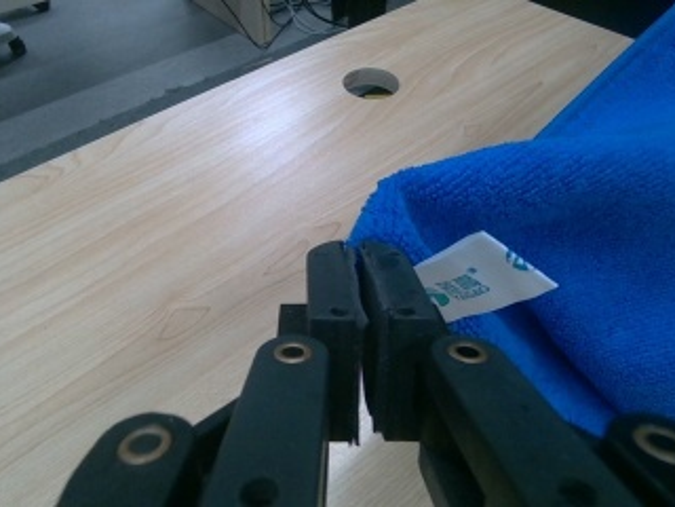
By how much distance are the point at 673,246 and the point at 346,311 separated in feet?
0.472

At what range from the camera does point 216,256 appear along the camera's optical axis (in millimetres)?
277

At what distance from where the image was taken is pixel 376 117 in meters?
0.371

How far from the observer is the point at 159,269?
269mm

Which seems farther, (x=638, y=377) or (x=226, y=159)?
(x=226, y=159)

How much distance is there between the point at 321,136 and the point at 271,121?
45mm

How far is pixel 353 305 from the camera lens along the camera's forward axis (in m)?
0.084

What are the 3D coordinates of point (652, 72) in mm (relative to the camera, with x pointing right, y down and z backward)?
(143, -82, -217)

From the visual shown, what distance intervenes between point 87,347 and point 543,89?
40.1 centimetres

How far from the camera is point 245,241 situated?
0.936 ft

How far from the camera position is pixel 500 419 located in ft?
0.190

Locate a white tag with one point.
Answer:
(479,275)

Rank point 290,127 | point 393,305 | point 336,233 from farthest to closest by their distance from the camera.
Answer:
1. point 290,127
2. point 336,233
3. point 393,305

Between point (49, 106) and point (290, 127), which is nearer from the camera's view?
point (290, 127)

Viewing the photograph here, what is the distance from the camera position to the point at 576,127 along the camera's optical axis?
20.5 cm

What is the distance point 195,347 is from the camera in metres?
0.239

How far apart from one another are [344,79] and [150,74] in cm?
128.2

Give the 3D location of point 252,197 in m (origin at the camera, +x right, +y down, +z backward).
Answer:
(-0.059, -0.038, -0.309)
